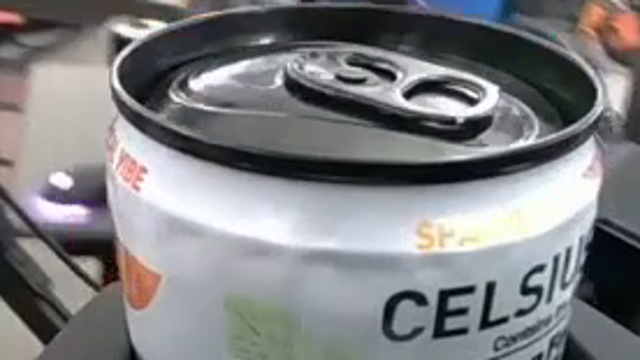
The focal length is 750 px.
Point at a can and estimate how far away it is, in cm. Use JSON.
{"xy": [355, 152], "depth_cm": 7.2}
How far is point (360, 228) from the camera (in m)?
0.07
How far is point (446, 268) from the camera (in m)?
0.07
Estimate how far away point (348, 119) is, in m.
0.08
